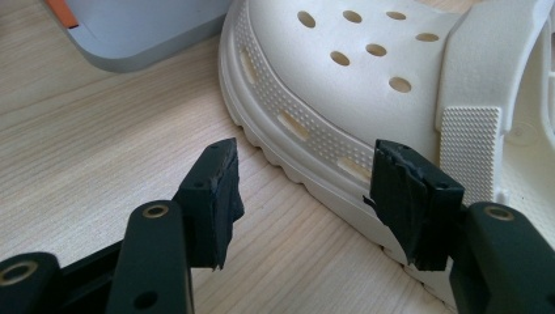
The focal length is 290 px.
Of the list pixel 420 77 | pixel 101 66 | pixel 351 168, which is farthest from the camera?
pixel 101 66

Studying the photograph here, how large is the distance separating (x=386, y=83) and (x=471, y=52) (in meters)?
0.030

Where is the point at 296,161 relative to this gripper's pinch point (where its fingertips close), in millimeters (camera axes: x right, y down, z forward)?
(0, 0, 37)

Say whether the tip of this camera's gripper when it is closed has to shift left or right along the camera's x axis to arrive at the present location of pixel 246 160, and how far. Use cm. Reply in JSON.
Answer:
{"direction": "left", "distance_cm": 2.8}

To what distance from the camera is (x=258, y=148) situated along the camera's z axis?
0.168 metres

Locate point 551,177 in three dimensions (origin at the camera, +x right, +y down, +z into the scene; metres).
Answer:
(0.150, 0.011, 0.154)

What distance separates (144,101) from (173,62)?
3.2 cm

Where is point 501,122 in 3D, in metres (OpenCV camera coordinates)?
(0.073, -0.011, 0.091)

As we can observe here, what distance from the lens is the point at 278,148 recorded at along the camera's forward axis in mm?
150

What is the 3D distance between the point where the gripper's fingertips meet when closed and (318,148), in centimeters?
2.7

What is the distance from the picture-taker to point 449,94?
0.102 metres

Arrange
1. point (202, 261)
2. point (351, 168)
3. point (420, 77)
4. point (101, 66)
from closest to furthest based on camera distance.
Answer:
point (202, 261)
point (420, 77)
point (351, 168)
point (101, 66)

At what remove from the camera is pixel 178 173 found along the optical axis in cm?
15.2

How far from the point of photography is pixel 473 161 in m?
0.099

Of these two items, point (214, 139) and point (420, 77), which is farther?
point (214, 139)

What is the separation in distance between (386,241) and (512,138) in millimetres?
91

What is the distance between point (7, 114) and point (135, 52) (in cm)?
6.9

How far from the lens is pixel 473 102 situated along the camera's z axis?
9.7 centimetres

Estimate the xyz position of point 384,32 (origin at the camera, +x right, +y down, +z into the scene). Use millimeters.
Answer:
(48, -56, 127)

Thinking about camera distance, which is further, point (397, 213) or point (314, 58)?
point (314, 58)

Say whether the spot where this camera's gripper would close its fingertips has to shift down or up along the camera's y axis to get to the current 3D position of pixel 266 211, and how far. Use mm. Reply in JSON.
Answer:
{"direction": "down", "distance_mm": 28}

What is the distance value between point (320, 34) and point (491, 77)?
0.068 meters

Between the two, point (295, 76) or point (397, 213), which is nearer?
point (397, 213)

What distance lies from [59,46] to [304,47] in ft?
0.464

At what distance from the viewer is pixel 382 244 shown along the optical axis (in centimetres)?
15.7

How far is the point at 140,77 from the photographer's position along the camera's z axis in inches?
6.54

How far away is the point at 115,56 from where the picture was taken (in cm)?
15.5
